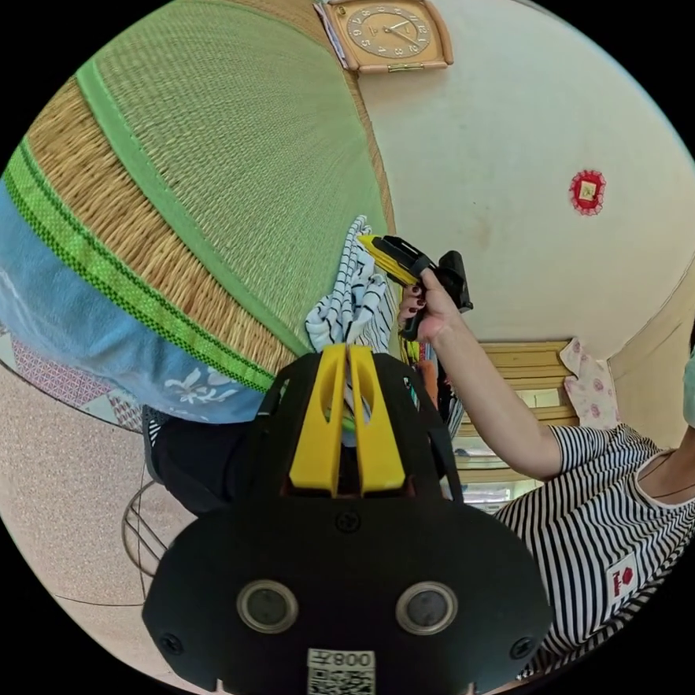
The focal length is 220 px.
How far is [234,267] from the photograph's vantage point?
11.9 centimetres

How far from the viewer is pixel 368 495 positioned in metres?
0.059

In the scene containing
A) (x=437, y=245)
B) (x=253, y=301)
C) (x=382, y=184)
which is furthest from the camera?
(x=437, y=245)

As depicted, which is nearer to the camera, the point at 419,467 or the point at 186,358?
the point at 419,467

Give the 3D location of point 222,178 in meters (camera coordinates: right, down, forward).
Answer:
(-0.077, -0.105, 0.100)

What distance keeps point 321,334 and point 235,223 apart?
0.112 m

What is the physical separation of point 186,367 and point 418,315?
1.018 ft

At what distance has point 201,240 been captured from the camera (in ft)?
0.308

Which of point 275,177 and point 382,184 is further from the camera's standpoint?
point 382,184

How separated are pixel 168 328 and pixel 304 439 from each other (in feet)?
0.253

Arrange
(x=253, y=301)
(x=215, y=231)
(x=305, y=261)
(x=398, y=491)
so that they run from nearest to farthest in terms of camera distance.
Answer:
(x=398, y=491) → (x=215, y=231) → (x=253, y=301) → (x=305, y=261)

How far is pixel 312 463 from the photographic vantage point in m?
0.065

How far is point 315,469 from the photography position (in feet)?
0.207

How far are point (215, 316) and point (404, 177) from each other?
1.017m

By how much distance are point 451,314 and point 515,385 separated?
1686 millimetres

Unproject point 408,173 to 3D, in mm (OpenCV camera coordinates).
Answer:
(257, -733, 747)

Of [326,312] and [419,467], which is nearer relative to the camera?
[419,467]

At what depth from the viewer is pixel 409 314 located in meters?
0.336

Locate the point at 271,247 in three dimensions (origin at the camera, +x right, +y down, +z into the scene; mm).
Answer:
(-58, -77, 154)

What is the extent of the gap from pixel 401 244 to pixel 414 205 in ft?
2.534

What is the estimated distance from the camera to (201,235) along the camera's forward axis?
3.67 inches

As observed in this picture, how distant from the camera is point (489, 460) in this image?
4.265ft

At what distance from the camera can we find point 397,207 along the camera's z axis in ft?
2.979
